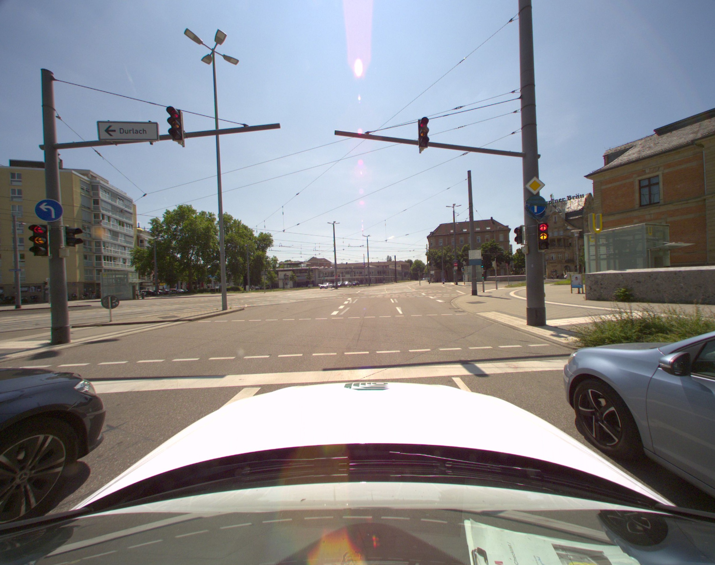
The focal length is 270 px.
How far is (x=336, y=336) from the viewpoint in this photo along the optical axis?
7.59 m

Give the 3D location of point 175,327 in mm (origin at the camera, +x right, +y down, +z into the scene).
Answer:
(-6804, 1674, 9735)

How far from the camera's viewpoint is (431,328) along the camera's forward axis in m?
8.48

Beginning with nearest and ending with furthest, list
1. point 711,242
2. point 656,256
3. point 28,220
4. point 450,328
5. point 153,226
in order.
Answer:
point 450,328 < point 656,256 < point 711,242 < point 28,220 < point 153,226

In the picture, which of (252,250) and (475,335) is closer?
(475,335)

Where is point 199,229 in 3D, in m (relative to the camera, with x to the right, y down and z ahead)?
(-33.61, -10.54, 55.17)

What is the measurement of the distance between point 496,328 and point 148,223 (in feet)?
238

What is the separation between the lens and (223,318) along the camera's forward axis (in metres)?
12.0

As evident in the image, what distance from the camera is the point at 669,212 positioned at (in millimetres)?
22302

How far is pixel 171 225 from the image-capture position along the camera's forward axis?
189ft

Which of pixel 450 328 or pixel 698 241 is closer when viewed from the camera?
pixel 450 328

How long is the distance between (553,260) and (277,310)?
288ft

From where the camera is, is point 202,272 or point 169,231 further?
point 202,272

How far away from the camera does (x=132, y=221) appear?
6578cm

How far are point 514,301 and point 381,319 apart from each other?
29.7 ft

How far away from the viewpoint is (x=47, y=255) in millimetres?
46319

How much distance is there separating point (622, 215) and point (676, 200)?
3379 millimetres

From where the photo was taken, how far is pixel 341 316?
480 inches

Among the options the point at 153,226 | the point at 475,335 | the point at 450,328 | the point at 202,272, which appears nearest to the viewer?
the point at 475,335

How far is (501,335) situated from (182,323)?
11.5 metres

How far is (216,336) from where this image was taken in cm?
788

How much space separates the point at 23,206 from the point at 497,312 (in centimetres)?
7329

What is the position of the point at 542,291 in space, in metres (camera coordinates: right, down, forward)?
(13.86, 0.82, 20.62)
